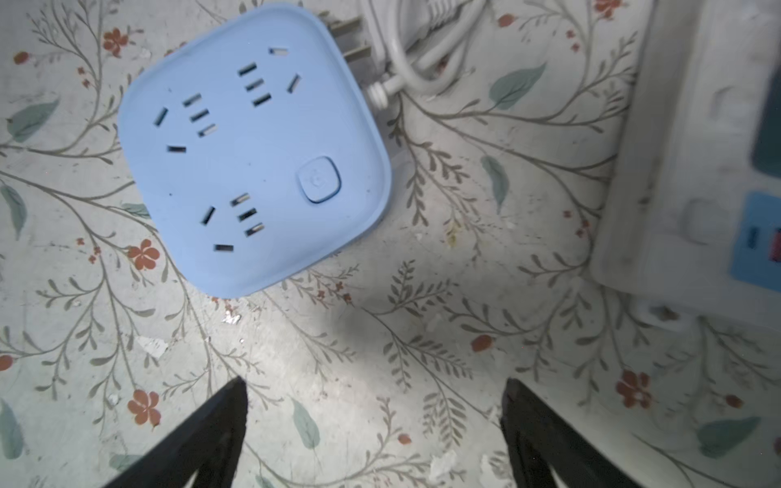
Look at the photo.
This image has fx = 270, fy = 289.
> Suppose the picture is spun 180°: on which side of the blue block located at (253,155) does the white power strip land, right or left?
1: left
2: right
1: left
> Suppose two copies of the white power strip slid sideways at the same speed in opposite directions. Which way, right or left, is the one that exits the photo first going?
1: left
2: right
2: right
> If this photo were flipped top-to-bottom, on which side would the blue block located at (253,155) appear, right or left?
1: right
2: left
2: left
